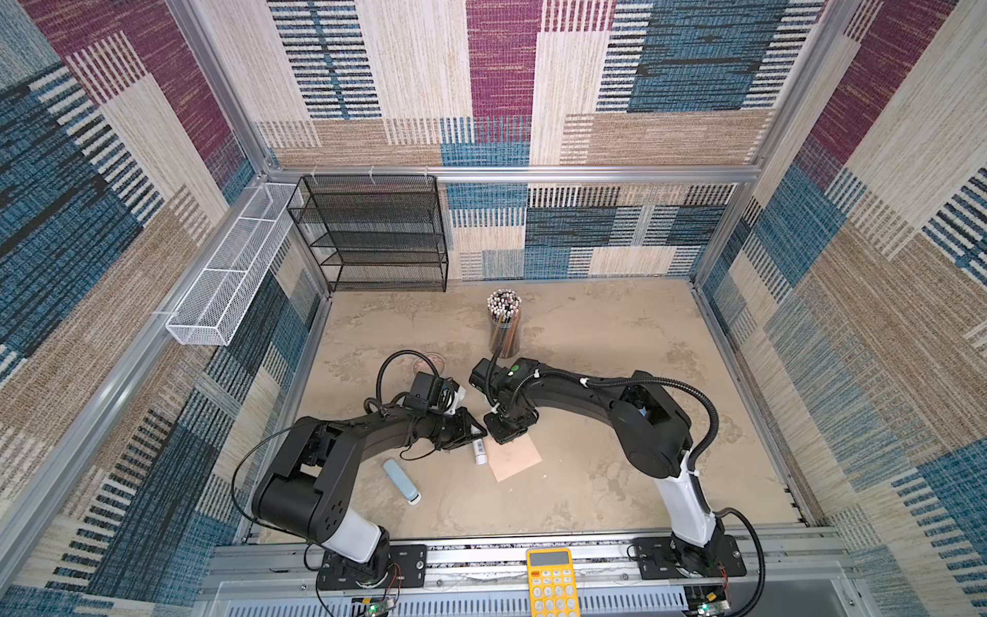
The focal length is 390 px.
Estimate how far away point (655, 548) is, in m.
0.76
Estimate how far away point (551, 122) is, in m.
0.88
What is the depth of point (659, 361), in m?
1.05
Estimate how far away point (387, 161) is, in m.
0.95
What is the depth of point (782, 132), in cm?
87.2
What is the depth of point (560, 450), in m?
0.89
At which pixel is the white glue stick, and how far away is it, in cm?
(479, 448), 86.2 cm
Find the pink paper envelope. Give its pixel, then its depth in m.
(509, 458), 0.877 m
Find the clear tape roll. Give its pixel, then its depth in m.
(427, 366), 0.883 m
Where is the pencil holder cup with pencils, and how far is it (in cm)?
(503, 304), 92.2 cm
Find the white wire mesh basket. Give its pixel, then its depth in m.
(267, 214), 0.911 m
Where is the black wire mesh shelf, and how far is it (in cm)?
(365, 233), 111.4 cm
